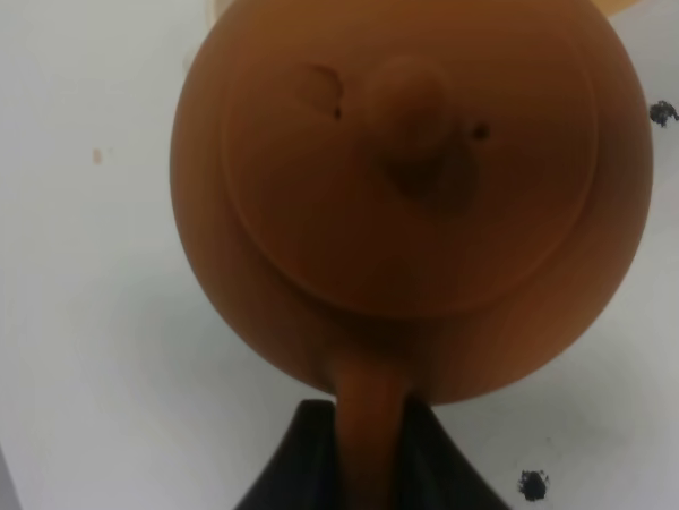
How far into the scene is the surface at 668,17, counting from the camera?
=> 17.8 cm
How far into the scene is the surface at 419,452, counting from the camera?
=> 9.9 cm
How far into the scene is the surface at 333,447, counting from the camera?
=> 10.2 cm
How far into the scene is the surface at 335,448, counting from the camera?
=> 10.2 cm
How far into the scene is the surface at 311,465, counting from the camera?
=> 9.6 cm
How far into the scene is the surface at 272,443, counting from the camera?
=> 27.2 cm
